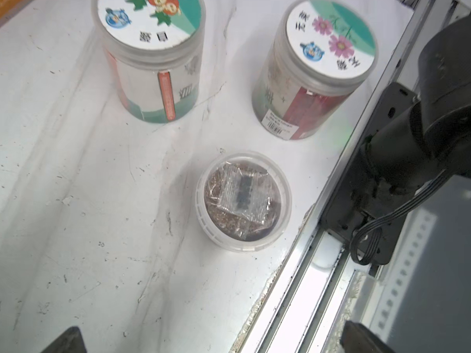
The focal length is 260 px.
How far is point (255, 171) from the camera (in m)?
0.186
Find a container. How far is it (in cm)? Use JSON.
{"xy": [147, 5], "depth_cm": 18.2}
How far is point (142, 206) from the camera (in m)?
0.231
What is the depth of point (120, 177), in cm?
23.5
